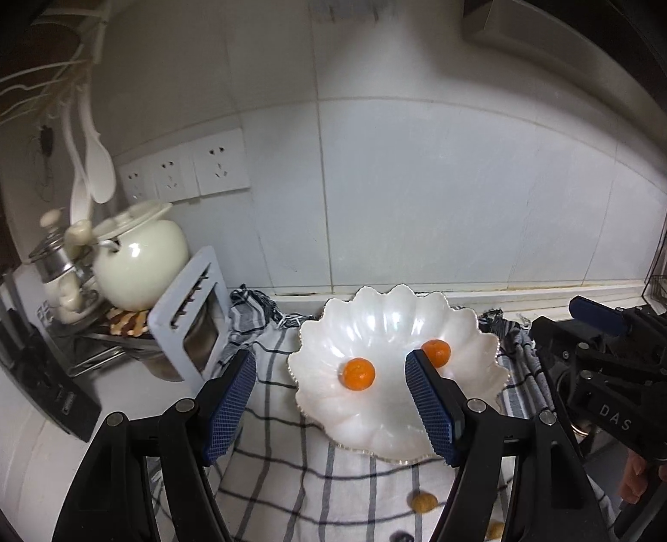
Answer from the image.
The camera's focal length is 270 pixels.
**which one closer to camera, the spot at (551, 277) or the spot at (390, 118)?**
the spot at (390, 118)

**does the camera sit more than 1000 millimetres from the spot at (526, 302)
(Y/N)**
N

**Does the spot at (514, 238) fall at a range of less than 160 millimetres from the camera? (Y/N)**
N

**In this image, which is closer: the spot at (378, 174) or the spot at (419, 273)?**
the spot at (378, 174)

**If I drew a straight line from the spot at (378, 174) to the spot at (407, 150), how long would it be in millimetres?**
53 millimetres

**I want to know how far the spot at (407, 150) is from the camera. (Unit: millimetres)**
325 millimetres

